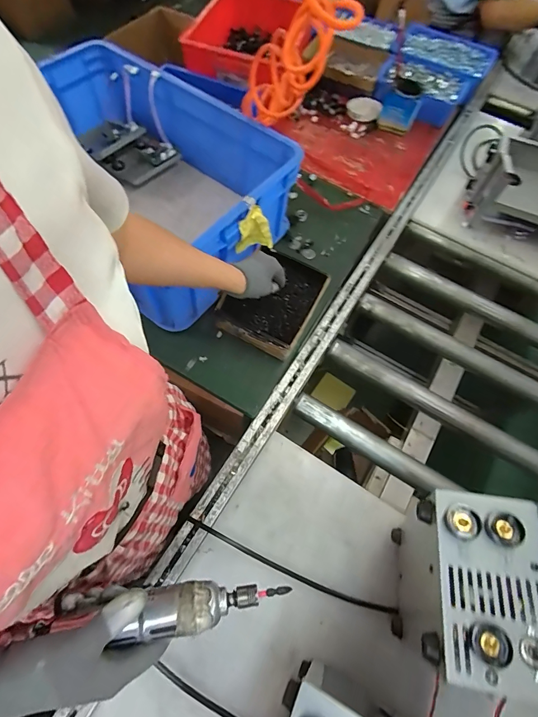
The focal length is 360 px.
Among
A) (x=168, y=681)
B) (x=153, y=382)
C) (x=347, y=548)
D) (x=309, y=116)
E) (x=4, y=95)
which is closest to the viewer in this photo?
(x=4, y=95)

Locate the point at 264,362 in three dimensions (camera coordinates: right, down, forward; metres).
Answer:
(-0.010, 0.007, 0.728)

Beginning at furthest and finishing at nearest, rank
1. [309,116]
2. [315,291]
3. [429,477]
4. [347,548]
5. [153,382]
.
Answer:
[309,116] → [315,291] → [429,477] → [347,548] → [153,382]

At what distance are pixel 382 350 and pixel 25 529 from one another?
1.080 m

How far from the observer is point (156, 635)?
328 mm

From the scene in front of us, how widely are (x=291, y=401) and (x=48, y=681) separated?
1.635 feet

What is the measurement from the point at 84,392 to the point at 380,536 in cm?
54.6

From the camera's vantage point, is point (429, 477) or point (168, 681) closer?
point (168, 681)

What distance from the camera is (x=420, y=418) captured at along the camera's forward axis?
0.936 metres

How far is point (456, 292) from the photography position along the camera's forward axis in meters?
0.876

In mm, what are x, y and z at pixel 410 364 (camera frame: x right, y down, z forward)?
(437, 17, 1126)

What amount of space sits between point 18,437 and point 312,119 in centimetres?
116.3

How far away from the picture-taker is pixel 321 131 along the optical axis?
1.028 metres

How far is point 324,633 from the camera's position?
0.548 m

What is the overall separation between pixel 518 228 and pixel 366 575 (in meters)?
0.887

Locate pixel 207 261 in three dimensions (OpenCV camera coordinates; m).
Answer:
(-0.091, -0.143, 0.528)

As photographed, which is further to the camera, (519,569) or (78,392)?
(519,569)

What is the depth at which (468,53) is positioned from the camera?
114.6 cm

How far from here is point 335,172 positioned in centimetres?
96.1

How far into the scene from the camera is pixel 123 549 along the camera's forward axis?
15.89 inches

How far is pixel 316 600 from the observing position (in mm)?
563

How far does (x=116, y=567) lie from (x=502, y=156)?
42.80 inches
